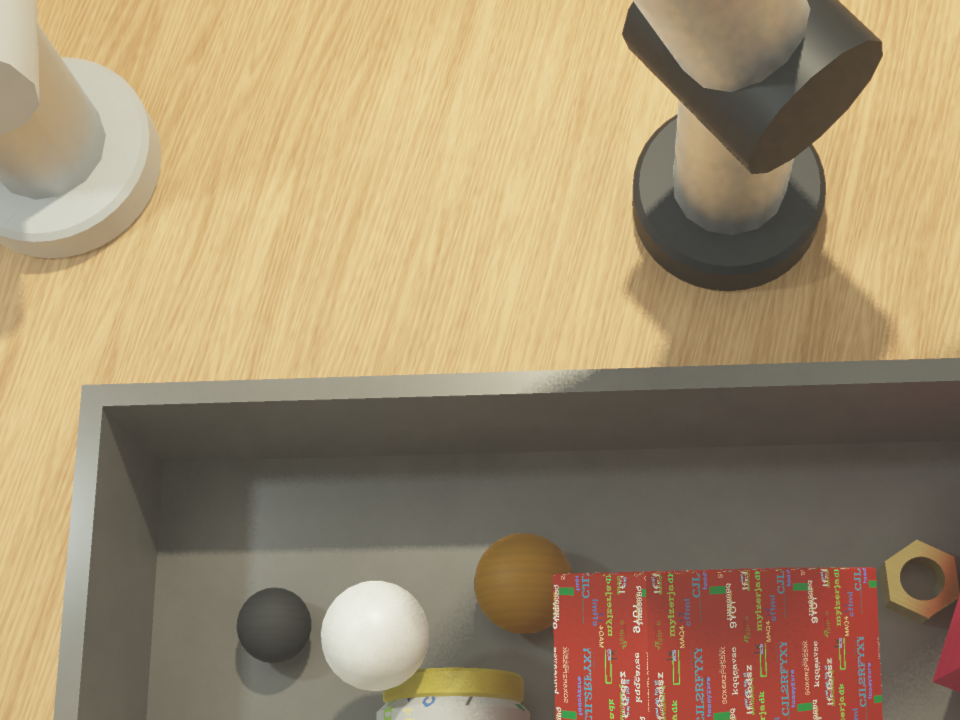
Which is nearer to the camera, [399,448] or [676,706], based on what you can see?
[676,706]

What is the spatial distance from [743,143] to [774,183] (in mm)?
125

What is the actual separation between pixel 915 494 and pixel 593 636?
30.6cm

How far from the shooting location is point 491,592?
2.768 ft

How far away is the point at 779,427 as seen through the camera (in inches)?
34.28

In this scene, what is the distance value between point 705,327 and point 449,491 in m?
0.187

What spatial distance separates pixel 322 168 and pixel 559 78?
167 mm

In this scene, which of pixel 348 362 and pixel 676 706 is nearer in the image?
pixel 676 706

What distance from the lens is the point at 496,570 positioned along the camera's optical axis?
0.844 metres

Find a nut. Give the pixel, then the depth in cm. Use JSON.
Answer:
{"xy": [932, 562], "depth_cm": 86.2}

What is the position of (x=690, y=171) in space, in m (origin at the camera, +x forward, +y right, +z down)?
(0.866, 0.120, -0.107)

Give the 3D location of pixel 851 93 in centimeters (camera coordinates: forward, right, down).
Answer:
(78.0, 19.0, -13.7)

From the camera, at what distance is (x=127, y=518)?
0.864 m

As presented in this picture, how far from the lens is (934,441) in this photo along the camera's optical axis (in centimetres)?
89.9

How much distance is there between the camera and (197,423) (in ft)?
2.818

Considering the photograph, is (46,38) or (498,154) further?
(498,154)

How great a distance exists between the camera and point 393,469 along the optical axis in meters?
0.923

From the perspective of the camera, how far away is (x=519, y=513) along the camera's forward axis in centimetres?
90.7
